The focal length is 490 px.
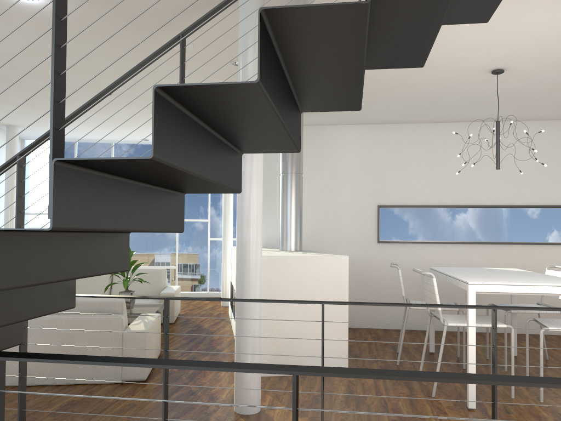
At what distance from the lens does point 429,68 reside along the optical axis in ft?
11.5

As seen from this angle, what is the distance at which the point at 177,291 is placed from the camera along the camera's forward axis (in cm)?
570

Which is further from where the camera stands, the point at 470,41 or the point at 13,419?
the point at 470,41

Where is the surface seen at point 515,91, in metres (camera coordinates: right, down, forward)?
(1.95, -1.09, 4.03)

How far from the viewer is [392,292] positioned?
519 cm

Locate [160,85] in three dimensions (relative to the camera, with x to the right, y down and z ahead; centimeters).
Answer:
(-28, -32, 112)

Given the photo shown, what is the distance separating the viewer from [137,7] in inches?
120

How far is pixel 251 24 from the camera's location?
2.73m

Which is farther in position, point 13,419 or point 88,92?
point 88,92

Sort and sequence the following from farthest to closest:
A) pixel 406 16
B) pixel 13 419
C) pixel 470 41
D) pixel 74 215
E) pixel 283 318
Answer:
pixel 283 318 → pixel 470 41 → pixel 13 419 → pixel 406 16 → pixel 74 215

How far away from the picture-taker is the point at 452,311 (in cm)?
509

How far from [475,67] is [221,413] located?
9.42ft

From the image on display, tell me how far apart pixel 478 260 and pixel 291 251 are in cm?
207

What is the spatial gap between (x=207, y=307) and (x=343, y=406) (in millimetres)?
3996

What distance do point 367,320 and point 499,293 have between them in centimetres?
252

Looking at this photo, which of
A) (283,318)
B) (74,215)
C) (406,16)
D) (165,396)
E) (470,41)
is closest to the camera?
(74,215)

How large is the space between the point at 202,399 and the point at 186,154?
6.60 feet

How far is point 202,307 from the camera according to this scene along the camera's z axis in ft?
21.7

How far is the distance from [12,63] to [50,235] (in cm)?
324

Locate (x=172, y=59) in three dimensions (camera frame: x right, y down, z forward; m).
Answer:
(-0.87, -1.33, 3.93)

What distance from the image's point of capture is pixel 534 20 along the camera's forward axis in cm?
271

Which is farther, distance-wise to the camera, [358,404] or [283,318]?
[283,318]

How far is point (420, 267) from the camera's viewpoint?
515cm
